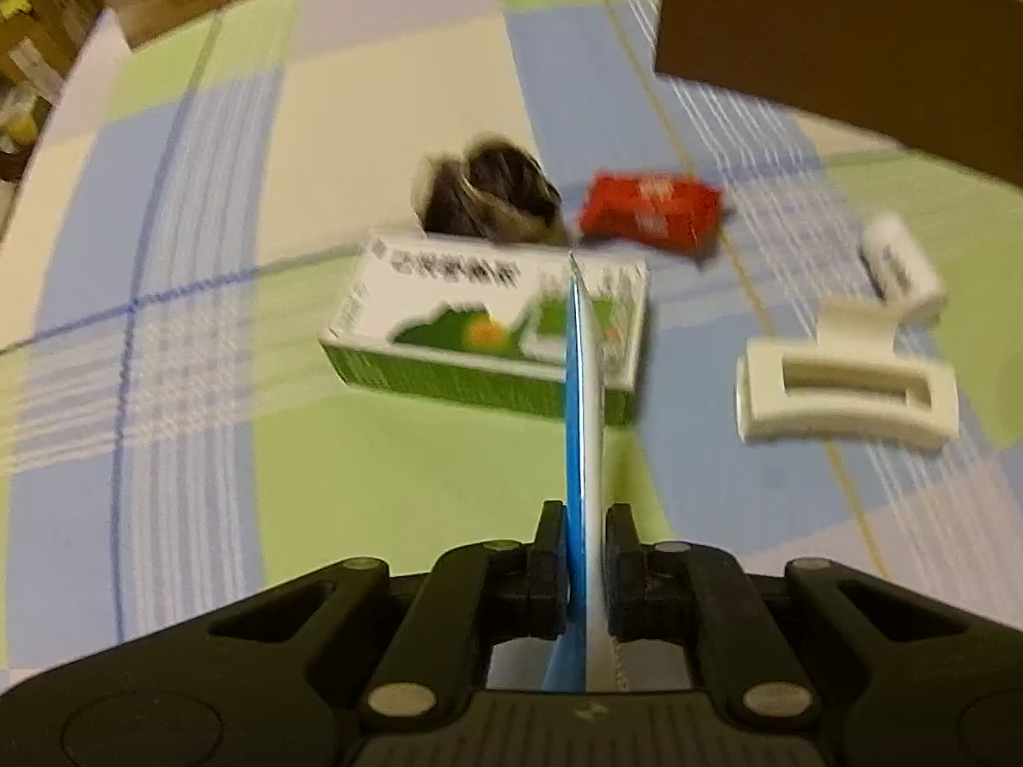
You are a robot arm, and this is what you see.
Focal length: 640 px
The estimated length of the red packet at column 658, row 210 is 5.9 centimeters.
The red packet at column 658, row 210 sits 26.3 centimeters from the camera.
